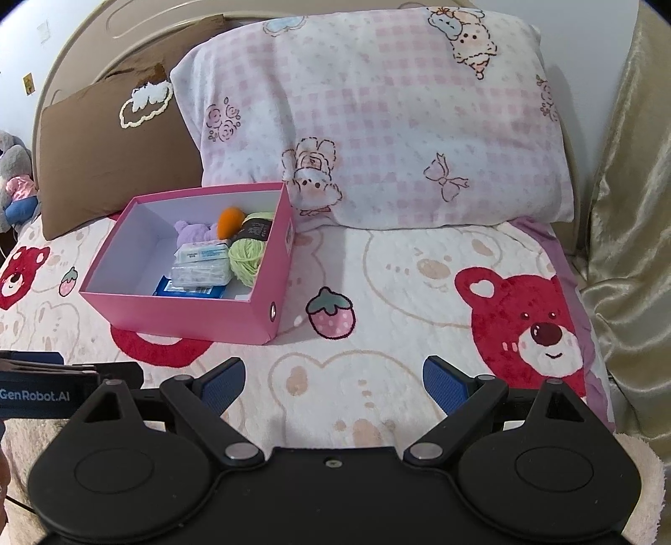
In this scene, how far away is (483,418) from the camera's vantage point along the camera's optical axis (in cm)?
6.8

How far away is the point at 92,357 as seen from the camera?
0.38 metres

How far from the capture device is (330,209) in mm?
480

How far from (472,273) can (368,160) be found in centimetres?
22.8

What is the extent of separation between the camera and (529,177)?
400 millimetres

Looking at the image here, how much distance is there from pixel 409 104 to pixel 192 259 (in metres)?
0.40

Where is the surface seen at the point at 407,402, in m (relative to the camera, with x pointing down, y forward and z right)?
(0.128, 0.336, 0.085)

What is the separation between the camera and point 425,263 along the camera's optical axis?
44.5 centimetres

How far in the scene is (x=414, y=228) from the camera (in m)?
0.48

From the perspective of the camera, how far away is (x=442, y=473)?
5.1 centimetres

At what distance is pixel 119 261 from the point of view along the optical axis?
413 mm

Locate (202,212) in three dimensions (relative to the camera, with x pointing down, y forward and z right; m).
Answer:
(-0.127, 0.466, -0.213)

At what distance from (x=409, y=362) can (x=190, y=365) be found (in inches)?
11.10

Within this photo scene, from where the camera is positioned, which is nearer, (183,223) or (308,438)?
(308,438)

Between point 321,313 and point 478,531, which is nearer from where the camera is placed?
point 478,531

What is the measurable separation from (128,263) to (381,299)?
0.41m

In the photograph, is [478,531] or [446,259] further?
[446,259]
